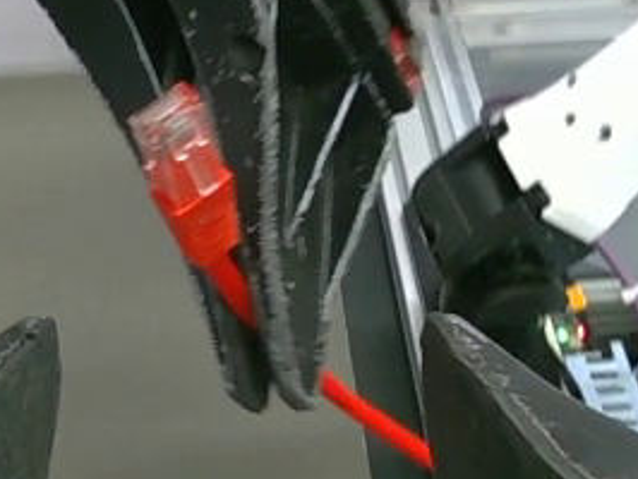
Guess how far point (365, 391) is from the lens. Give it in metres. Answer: It's roughly 0.581 metres from the lens.
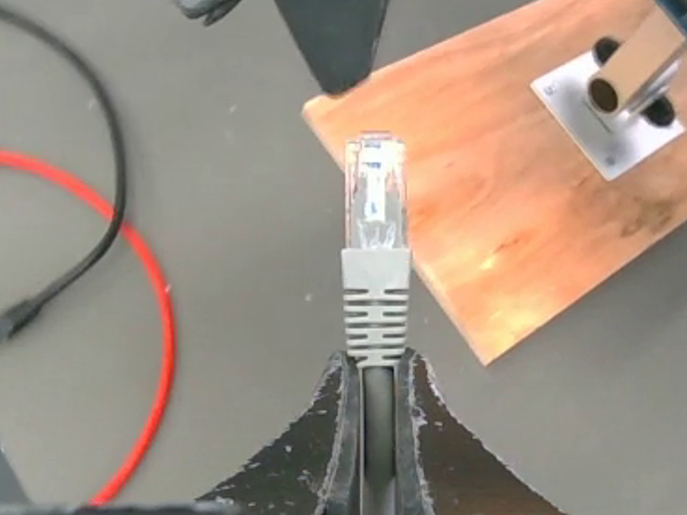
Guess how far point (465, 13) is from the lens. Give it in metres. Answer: It's roughly 0.598 metres from the lens.
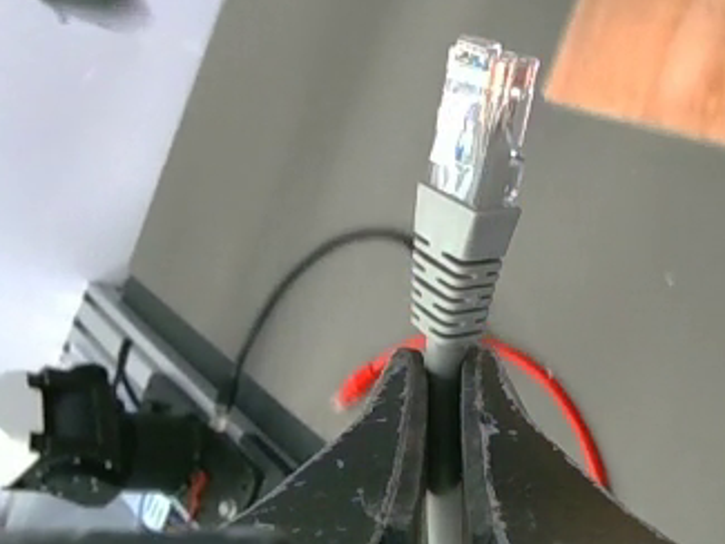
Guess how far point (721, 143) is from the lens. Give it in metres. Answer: It's roughly 0.425 metres from the lens.
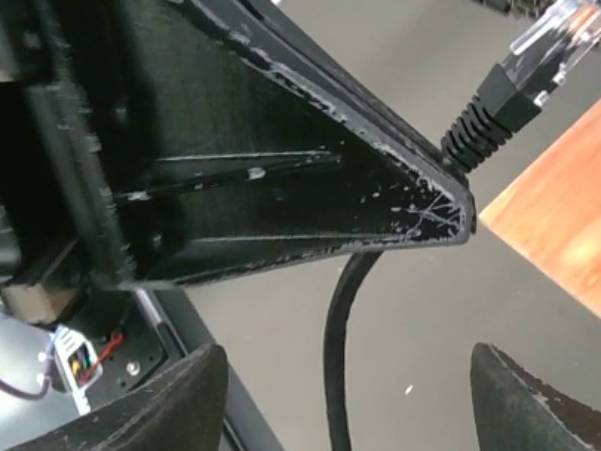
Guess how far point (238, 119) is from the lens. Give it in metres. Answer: It's roughly 0.124 metres from the lens.
